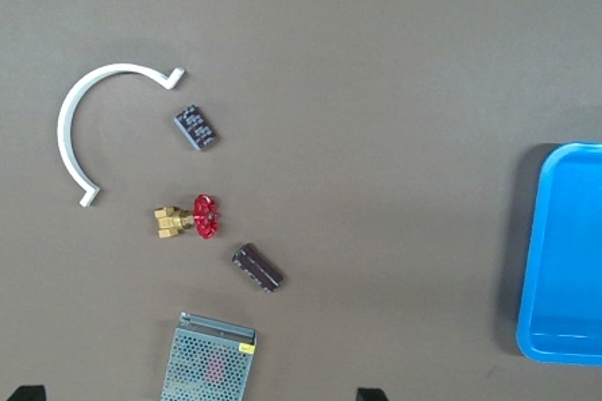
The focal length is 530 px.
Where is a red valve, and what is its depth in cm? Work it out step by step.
Location: (207, 214)
Endpoints: (206, 195), (206, 238)
Span in the image = 238 - 195 = 43 px
Physical span ≈ 5.0 cm
Distance from the camera = focal length × physical span / span in the image = 530 × 5.0 / 43 = 61.6 cm
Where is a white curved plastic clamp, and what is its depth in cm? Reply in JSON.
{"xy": [123, 68], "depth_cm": 59.9}
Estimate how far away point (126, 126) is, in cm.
63.1
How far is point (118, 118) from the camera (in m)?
0.630
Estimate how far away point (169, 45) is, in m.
0.613
